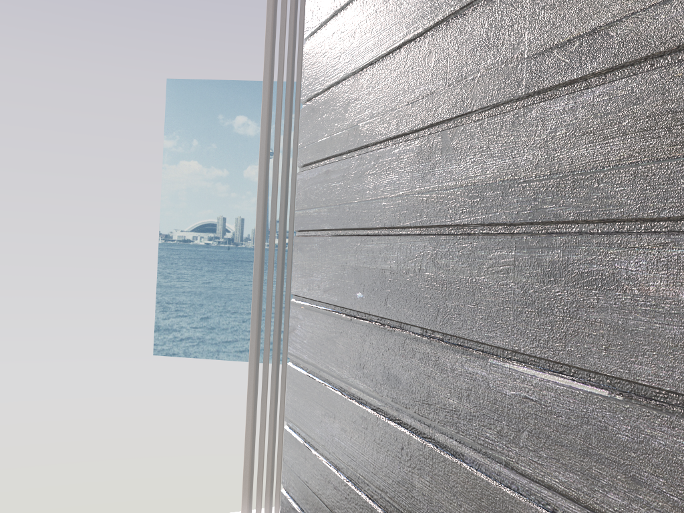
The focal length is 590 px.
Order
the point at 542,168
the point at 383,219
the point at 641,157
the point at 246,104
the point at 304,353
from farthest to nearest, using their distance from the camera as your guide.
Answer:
1. the point at 246,104
2. the point at 304,353
3. the point at 383,219
4. the point at 542,168
5. the point at 641,157

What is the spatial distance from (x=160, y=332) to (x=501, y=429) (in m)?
32.6

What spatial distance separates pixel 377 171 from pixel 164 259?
31972mm

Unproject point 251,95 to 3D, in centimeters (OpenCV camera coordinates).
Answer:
(-473, -842, 3093)

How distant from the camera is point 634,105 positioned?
0.47 meters

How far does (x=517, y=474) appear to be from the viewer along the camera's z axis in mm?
569

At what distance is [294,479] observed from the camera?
1.11 meters

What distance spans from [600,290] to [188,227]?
3193 centimetres

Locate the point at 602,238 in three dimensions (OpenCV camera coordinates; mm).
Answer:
(215, -15, 491)

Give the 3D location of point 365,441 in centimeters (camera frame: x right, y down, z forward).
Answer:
(3, 27, 86)

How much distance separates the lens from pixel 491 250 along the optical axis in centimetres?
62

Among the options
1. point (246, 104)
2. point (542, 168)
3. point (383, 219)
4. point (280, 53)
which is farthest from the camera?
point (246, 104)

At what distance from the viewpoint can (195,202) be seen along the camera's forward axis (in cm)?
3124

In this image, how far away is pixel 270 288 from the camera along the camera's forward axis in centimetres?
163

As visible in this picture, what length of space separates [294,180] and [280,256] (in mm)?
218

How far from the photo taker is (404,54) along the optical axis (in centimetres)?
80

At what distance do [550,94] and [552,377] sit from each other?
10.3 inches

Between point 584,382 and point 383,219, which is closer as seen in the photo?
point 584,382

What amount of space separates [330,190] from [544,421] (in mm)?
582

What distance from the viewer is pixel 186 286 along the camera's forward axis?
31.3m

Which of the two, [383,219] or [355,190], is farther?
[355,190]

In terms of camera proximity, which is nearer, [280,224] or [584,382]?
[584,382]

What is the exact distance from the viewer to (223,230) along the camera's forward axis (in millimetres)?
31087
